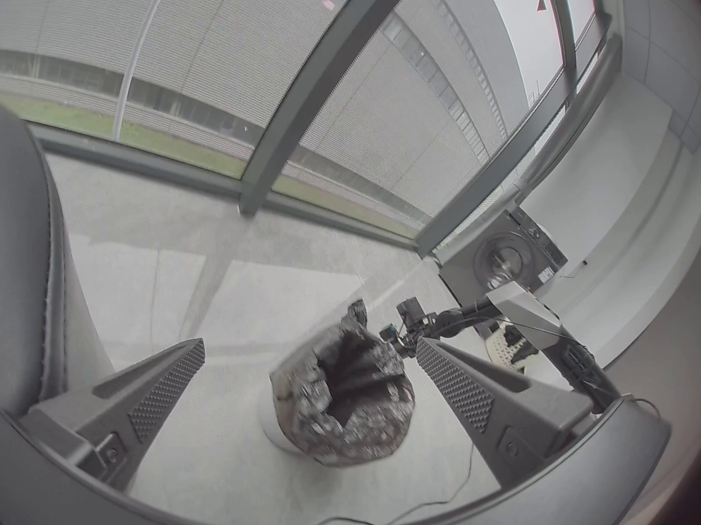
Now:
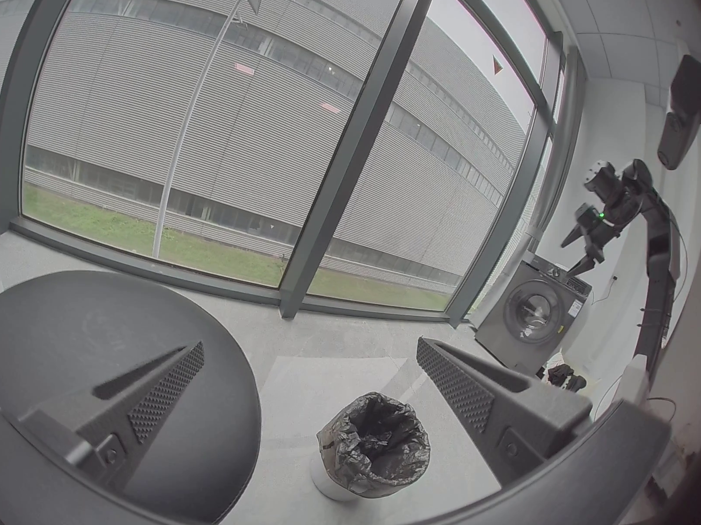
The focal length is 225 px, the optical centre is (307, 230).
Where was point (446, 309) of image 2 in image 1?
[416, 239]
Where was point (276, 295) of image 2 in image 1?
[236, 186]
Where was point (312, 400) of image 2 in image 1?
[268, 317]
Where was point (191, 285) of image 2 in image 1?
[129, 167]
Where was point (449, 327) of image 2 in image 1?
[416, 257]
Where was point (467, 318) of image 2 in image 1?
[434, 253]
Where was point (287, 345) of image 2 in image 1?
[243, 247]
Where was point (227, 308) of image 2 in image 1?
[173, 196]
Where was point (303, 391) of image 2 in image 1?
[258, 306]
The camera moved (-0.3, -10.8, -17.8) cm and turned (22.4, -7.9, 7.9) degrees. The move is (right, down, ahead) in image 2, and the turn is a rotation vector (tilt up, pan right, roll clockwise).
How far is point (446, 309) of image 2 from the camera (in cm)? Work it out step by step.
Same point in image 1: (416, 239)
Lens distortion: too large to triangulate
Depth by eye ≈ 165.3 cm
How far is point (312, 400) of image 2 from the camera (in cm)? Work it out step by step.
Same point in image 1: (268, 317)
Lens distortion: too large to triangulate
Depth by eye ≈ 62.2 cm
